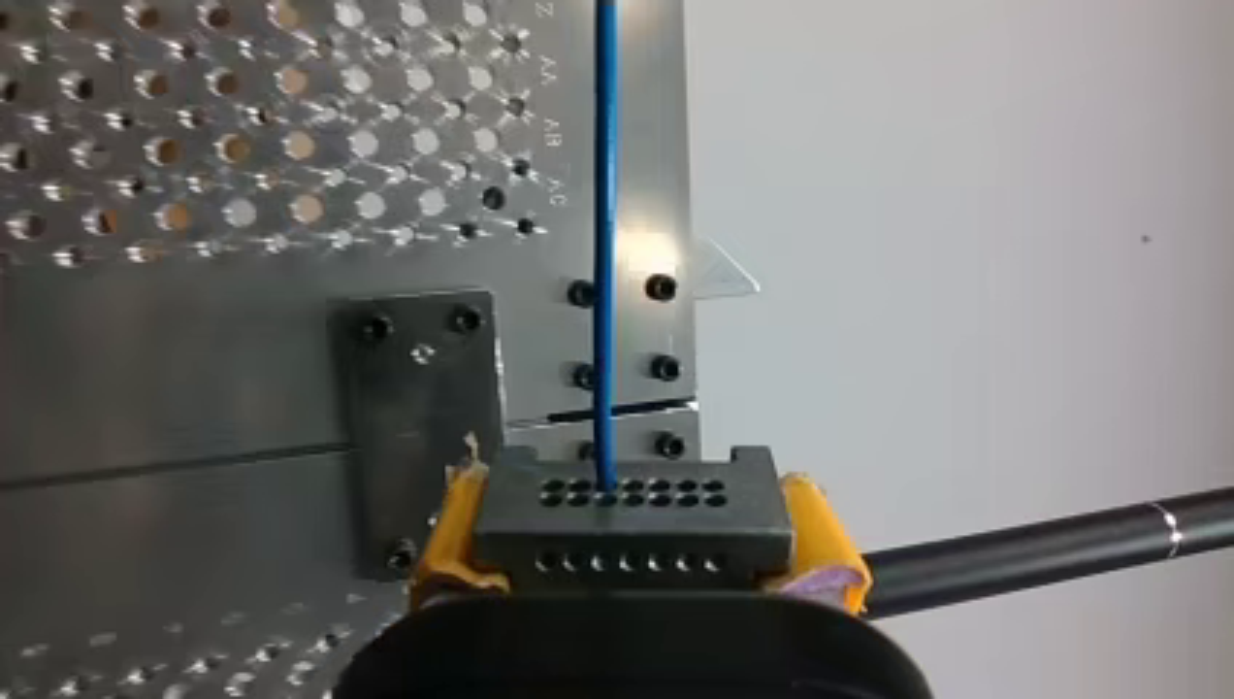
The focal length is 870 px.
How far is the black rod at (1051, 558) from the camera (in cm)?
40.5
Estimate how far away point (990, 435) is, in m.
0.41
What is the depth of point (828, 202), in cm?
36.3
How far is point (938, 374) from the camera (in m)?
0.40
